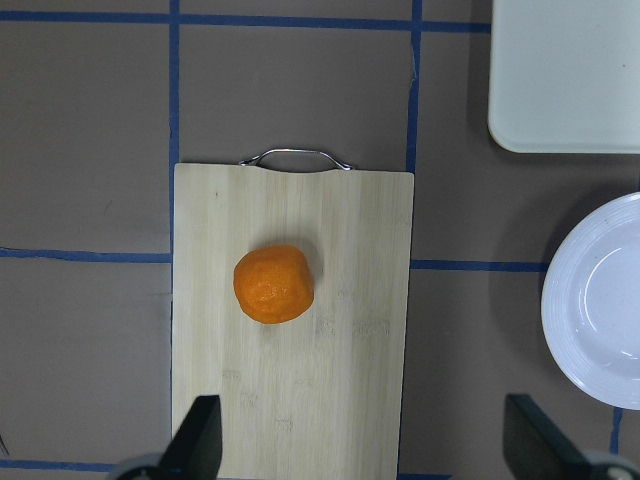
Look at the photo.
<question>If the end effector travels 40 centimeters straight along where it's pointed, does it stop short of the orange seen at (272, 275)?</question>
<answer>no</answer>
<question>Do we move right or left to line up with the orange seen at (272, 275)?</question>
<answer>left</answer>
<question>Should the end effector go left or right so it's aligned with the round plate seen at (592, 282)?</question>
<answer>right</answer>
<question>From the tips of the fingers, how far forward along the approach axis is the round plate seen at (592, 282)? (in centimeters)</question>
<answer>around 32.1 centimeters</answer>
